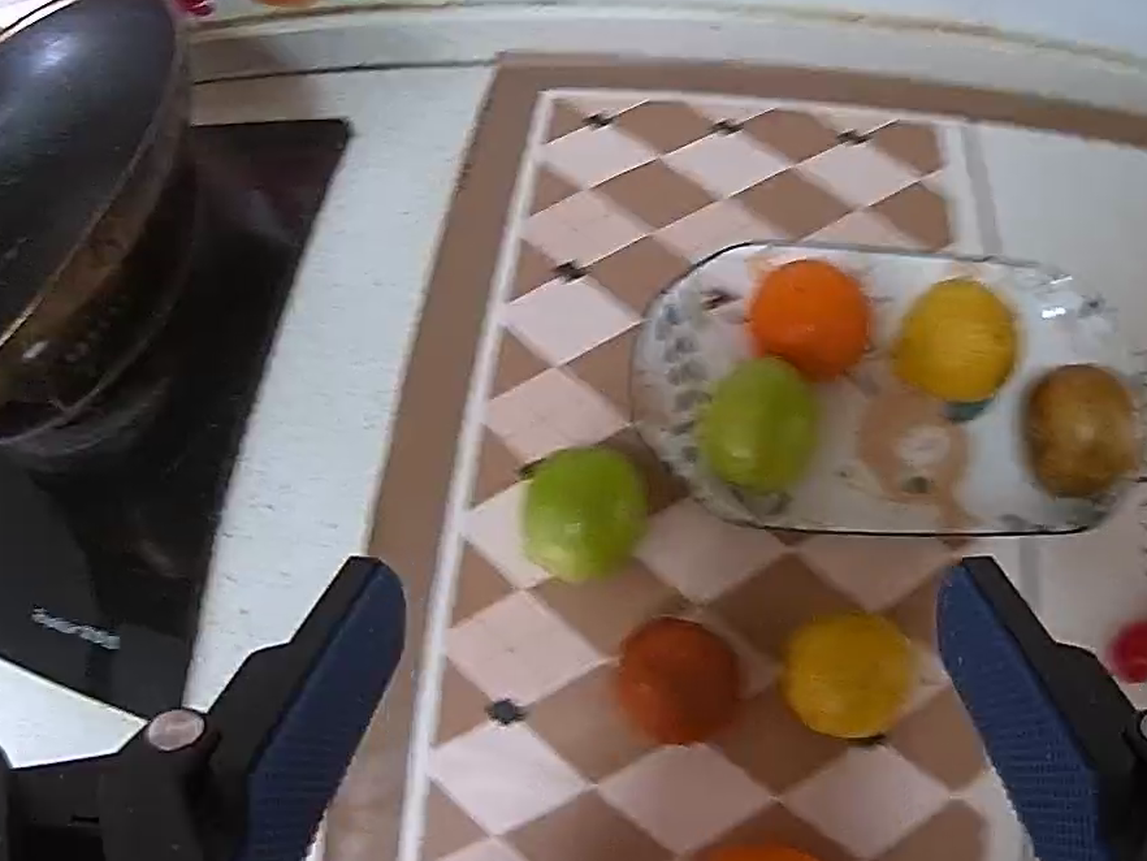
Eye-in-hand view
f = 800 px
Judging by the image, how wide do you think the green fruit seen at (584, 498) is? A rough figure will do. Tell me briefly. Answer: Around 5cm, I'd say.
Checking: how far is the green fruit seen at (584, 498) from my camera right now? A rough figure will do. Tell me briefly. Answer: About 34cm.
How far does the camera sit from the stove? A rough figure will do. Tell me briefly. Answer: I'd estimate 36cm.
